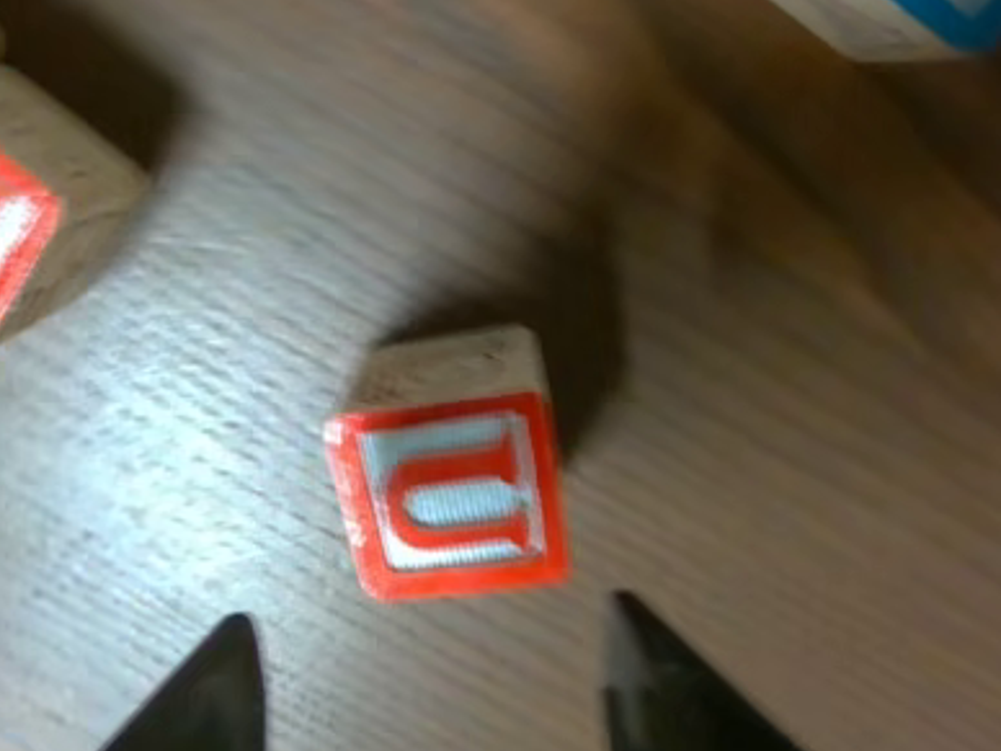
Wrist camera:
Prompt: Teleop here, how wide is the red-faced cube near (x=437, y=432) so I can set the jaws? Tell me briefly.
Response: For the red-faced cube near (x=437, y=432), the width is 1.2 in.

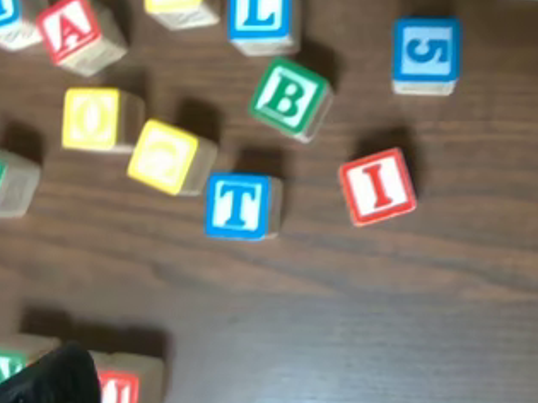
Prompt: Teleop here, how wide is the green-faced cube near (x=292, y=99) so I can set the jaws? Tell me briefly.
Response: For the green-faced cube near (x=292, y=99), the width is 1.4 in.

